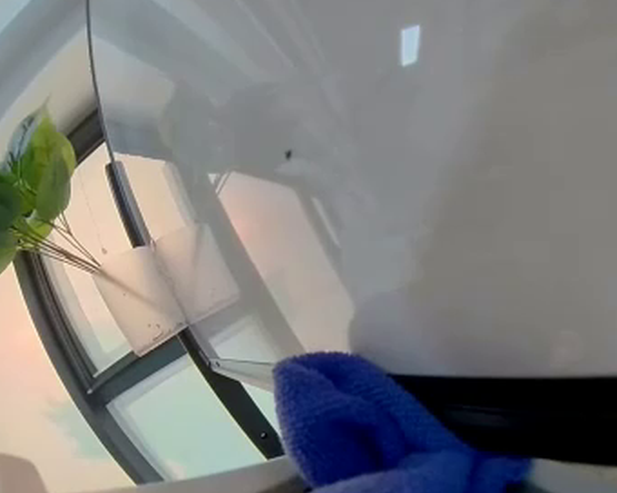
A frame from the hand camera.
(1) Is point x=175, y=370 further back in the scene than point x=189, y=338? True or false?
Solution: True.
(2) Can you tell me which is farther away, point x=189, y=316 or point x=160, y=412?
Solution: Point x=160, y=412.
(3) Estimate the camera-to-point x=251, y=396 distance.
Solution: 15.3 inches.
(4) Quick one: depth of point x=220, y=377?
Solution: 14.8 inches.
